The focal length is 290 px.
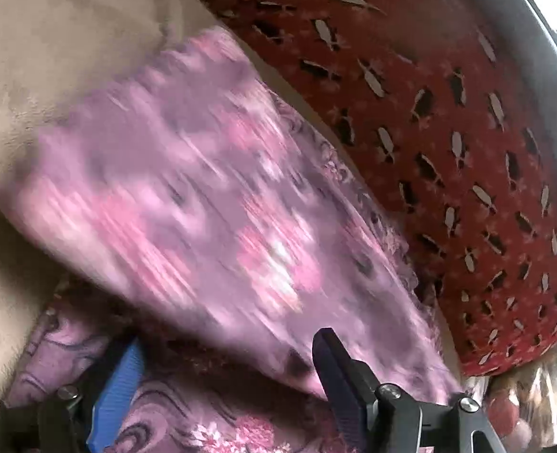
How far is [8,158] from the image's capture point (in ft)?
0.273

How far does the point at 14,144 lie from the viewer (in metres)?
0.086

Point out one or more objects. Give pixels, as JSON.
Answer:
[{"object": "red patterned cushion", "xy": [435, 125]}, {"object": "mauve garment", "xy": [197, 211]}]

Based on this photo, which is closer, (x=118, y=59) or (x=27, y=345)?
(x=27, y=345)

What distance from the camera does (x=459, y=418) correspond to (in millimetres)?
63

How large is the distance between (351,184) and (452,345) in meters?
0.399

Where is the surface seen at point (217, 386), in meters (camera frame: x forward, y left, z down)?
(0.113, 0.025, 0.070)

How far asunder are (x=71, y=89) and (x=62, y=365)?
0.136m

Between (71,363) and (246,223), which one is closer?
(71,363)

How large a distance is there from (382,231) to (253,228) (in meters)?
0.179

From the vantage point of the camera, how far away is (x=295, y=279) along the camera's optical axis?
0.442 feet

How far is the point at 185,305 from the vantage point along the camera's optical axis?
9.0 centimetres

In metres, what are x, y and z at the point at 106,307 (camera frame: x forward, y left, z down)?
(0.094, 0.064, 0.030)

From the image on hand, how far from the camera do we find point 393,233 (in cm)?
28.6

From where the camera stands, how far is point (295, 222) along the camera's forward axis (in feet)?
0.498

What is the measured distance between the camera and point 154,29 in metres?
0.178

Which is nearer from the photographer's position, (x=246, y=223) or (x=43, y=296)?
(x=43, y=296)

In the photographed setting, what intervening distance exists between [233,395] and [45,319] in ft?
0.289
